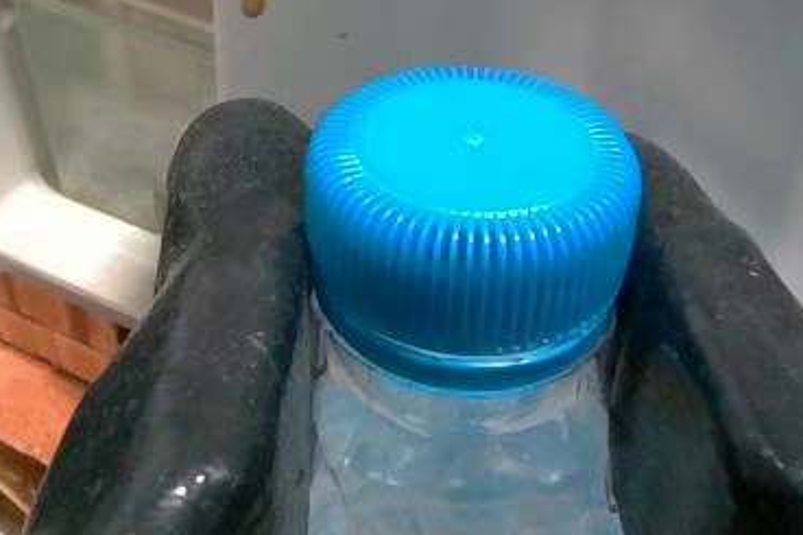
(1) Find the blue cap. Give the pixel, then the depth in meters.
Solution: 472,204, 0.066 m
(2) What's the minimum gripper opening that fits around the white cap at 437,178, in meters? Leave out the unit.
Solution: Not in view
